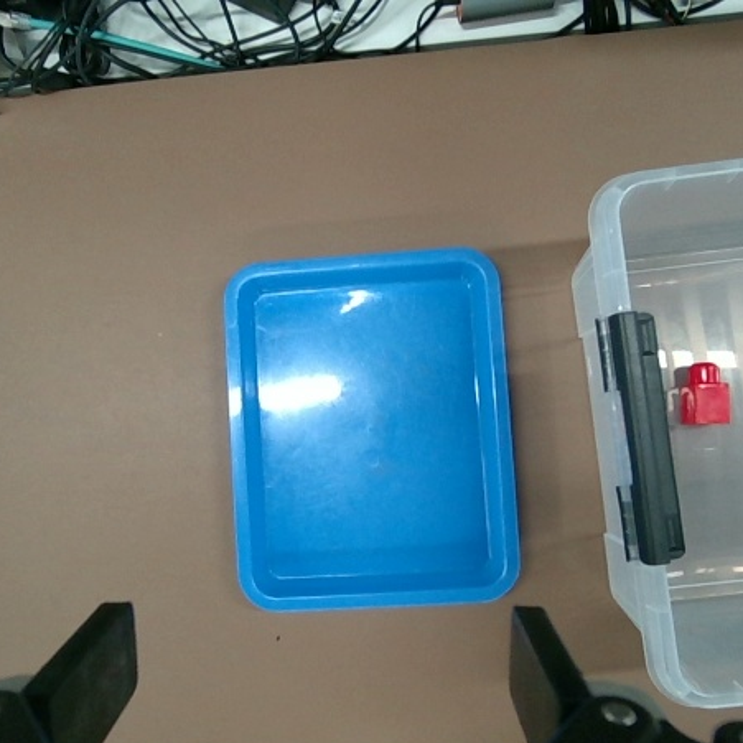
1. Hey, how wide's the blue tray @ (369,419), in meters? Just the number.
0.266
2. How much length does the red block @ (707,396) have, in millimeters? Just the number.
56
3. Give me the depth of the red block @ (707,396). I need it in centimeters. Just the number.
57.8
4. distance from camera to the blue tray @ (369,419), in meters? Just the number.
0.630
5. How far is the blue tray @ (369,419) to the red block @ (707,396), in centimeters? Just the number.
31.2
